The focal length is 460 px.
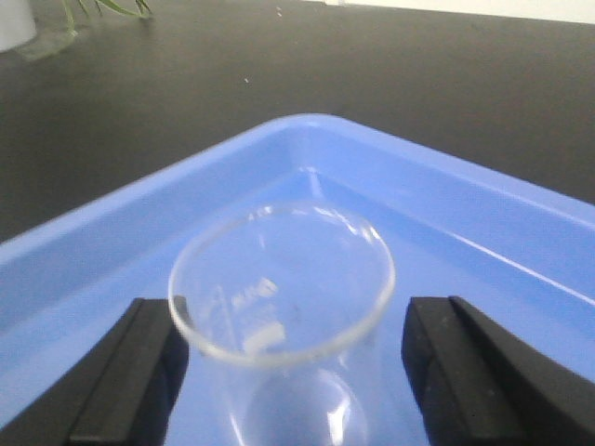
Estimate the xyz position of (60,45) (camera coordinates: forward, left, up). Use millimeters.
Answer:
(651, 333, 229)

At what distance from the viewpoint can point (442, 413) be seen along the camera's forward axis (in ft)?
0.268

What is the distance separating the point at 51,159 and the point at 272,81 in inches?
8.67

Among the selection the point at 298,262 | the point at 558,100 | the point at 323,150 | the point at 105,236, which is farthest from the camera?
the point at 558,100

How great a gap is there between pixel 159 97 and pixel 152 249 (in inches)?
10.54

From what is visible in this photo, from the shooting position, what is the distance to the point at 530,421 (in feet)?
0.230

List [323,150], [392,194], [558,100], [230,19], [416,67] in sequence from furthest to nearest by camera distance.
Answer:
[230,19] > [416,67] > [558,100] > [323,150] > [392,194]

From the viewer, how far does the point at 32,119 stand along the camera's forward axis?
0.439 m

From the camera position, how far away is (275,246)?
0.575ft

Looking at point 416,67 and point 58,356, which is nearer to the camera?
point 58,356

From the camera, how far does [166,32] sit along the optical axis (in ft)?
2.182

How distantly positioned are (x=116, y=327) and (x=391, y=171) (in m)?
0.182

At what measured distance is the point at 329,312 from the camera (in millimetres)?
192

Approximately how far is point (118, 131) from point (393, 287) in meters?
0.299

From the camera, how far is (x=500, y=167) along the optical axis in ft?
0.996

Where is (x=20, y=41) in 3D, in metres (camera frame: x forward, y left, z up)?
(0.660, 0.395, 0.239)

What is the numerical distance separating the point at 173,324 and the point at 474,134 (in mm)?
303

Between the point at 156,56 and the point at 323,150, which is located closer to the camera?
the point at 323,150

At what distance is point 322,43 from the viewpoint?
0.572m

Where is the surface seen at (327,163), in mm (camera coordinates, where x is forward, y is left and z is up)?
(283, -18, 27)

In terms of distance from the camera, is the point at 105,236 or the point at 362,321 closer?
the point at 362,321

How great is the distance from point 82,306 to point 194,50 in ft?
1.460

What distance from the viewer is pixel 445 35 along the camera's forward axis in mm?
551
